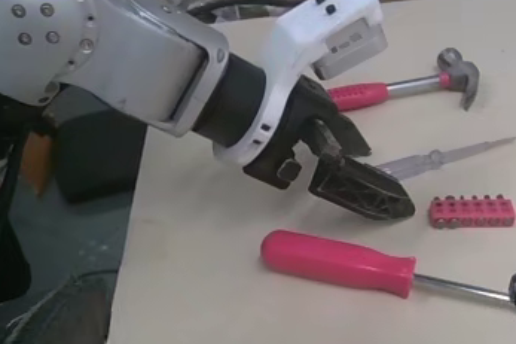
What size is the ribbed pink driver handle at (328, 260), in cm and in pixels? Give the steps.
Real size ≈ 8.5 cm
Edges: (263, 246), (412, 279)
Apparent size = √((412 - 263)² + (279 - 246)²) = 153 px
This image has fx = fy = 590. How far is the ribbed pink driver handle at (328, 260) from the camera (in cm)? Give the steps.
Distance = focal length · real size / apparent size = 590 · 8.5 / 153 = 32.8 cm
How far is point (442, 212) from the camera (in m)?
0.35
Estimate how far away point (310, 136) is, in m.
0.34
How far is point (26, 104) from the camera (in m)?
0.29
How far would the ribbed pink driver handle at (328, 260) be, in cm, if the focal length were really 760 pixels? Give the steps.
Distance = focal length · real size / apparent size = 760 · 8.5 / 153 = 42.2 cm
